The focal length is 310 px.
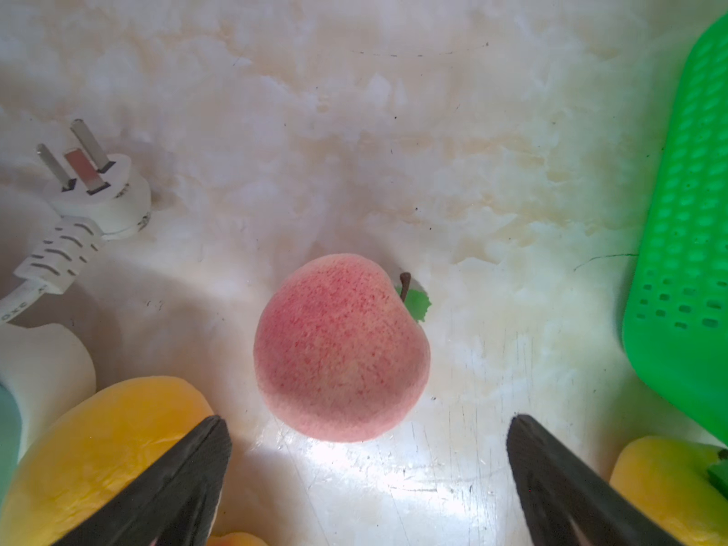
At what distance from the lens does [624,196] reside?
170mm

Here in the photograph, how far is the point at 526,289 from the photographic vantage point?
6.74 inches

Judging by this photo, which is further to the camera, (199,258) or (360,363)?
(199,258)

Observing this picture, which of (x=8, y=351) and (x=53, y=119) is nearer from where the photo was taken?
(x=8, y=351)

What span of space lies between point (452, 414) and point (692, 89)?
20.2 cm

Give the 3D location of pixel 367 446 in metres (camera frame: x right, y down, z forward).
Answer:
(0.002, 0.091, 0.174)

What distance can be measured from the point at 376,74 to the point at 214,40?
0.09m

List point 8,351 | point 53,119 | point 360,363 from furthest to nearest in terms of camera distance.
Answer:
point 53,119, point 8,351, point 360,363

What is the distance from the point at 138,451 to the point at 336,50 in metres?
0.19

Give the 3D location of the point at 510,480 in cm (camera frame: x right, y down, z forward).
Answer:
(8.4, 11.1, 17.9)

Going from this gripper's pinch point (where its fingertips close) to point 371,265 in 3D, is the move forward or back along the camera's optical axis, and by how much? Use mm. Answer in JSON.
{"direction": "forward", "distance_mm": 26}

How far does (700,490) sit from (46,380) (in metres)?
0.28

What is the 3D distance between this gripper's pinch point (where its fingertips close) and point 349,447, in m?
0.09

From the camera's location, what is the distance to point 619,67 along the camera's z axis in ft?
0.54

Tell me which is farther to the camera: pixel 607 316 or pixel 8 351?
pixel 607 316

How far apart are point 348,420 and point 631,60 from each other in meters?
0.23

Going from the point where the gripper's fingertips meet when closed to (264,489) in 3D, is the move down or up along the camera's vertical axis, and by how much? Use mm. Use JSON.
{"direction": "down", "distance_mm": 65}

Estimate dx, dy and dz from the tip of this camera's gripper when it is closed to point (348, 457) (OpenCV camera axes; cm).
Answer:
(-0.9, 4.9, 7.7)

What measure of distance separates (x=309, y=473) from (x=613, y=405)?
178 millimetres

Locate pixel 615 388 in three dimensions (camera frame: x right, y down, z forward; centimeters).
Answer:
(14.5, 6.2, 17.7)

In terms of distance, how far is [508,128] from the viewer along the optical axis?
0.17 metres

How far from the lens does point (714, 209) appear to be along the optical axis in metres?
0.13

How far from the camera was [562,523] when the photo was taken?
7.6cm

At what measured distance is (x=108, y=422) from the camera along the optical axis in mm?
115

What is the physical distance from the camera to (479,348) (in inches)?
6.78

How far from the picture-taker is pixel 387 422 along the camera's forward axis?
11.1 cm

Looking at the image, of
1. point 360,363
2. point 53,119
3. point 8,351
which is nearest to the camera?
point 360,363
